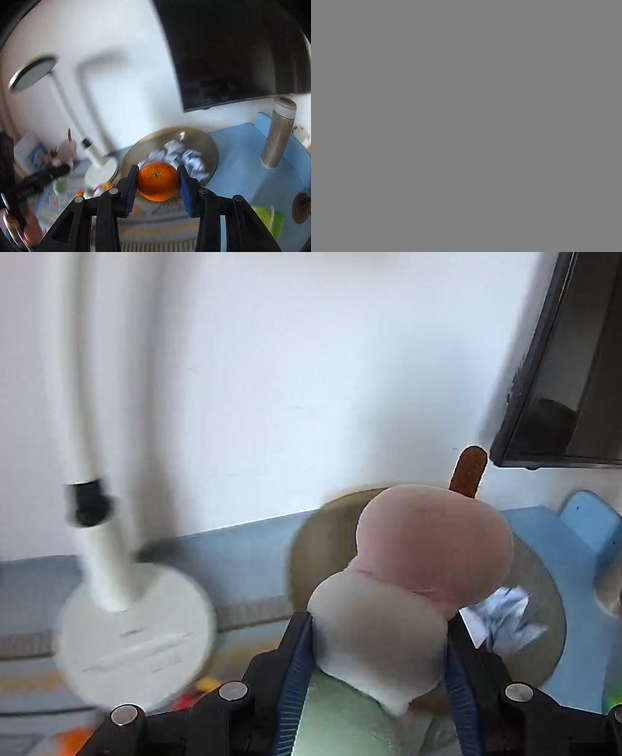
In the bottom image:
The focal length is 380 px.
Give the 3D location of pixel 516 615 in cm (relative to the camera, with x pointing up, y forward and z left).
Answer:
(-10.3, 29.8, -18.7)

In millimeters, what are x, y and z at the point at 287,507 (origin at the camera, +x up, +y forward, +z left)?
(-5, 419, 27)

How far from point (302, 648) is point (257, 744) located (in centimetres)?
4.0

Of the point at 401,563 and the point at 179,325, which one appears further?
the point at 179,325

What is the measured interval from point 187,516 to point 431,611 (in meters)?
0.323

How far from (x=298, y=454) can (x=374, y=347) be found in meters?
0.131

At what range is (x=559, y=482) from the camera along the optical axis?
53.6cm

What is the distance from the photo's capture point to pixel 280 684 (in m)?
0.080

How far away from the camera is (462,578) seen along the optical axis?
111 mm

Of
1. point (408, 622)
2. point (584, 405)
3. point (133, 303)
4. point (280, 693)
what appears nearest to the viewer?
point (280, 693)

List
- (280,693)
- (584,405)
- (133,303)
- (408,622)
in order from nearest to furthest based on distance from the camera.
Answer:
(280,693) < (408,622) < (133,303) < (584,405)

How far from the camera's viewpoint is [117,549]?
0.281 m

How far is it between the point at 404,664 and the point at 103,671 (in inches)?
10.84

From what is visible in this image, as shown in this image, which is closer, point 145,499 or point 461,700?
point 461,700

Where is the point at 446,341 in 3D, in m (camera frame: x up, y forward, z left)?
(0.169, 0.341, -0.133)

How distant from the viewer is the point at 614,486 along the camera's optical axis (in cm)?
58.4

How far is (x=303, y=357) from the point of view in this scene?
31.7 cm

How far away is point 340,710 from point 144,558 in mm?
320

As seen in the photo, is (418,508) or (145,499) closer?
(418,508)

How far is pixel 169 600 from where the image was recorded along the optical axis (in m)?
0.328

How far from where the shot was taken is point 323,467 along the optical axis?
0.399m

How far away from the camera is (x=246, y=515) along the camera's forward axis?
1.334ft

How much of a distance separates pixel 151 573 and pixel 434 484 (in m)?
0.354
